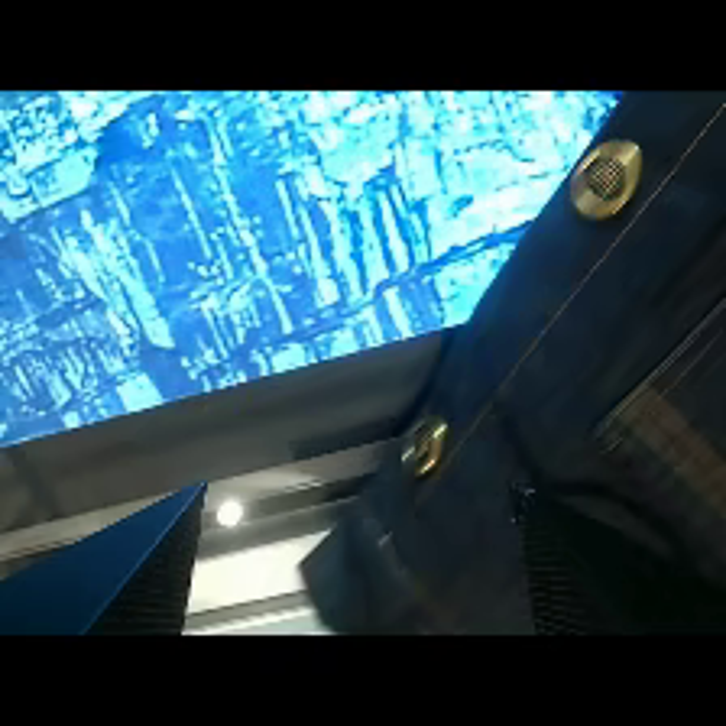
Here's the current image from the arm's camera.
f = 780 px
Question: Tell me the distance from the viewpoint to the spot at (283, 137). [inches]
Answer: 10.0 in.

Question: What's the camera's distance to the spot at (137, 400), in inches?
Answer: 12.1 in.

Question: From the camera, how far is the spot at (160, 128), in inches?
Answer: 10.1 in.

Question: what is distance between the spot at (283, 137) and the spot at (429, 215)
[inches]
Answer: 2.1 in.

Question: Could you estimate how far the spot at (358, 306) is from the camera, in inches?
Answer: 10.9 in.

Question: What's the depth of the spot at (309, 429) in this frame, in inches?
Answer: 12.1 in.

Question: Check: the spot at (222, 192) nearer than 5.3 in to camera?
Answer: No.

